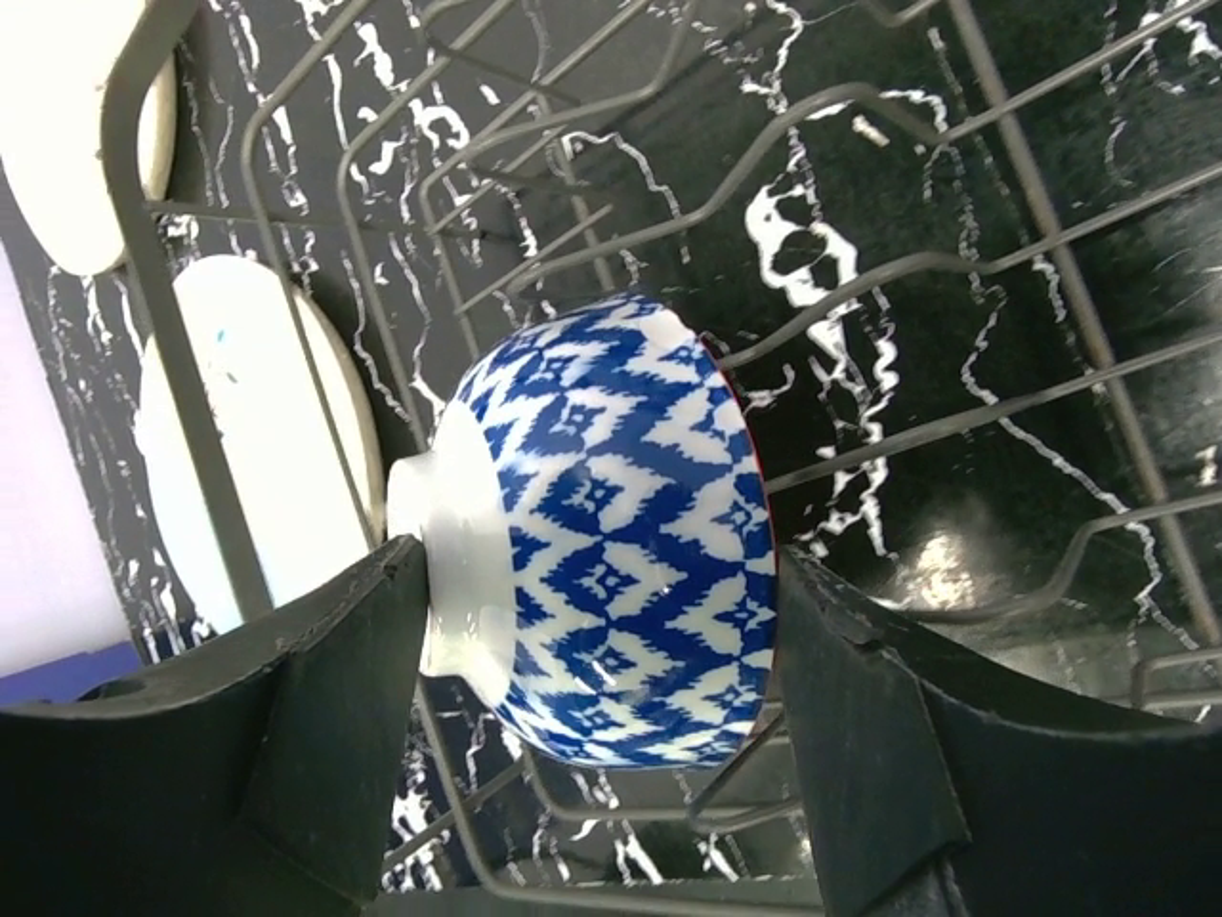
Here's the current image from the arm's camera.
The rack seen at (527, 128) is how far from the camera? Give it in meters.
0.259 m
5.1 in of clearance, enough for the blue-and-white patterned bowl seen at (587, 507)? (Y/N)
Y
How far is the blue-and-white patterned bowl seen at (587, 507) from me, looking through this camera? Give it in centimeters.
13.0 cm
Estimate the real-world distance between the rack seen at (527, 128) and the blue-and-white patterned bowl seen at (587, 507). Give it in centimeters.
18.1 cm
